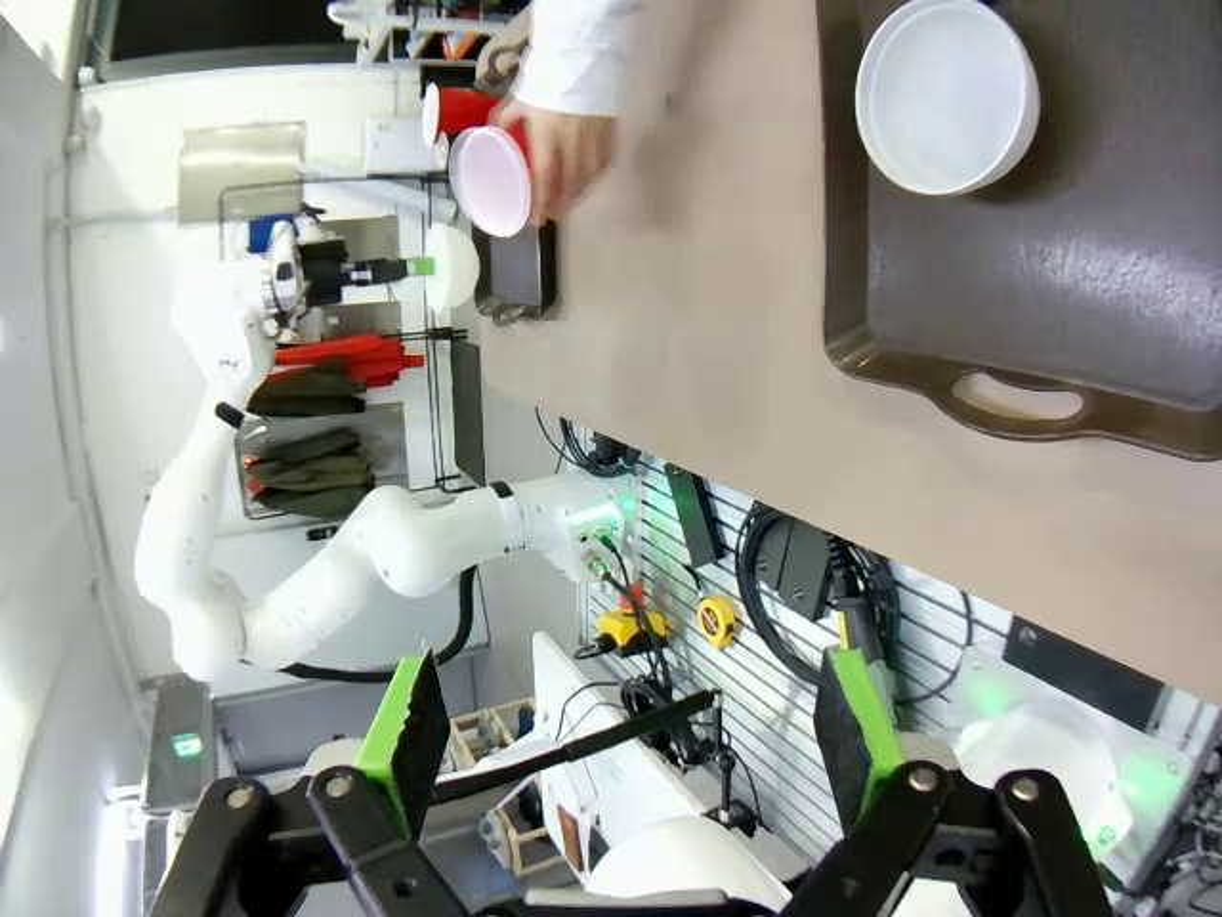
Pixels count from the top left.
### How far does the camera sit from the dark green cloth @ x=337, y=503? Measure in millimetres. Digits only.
4271

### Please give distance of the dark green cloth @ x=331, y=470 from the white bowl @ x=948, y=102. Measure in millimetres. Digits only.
4386

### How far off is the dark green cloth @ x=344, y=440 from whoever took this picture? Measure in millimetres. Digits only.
4278

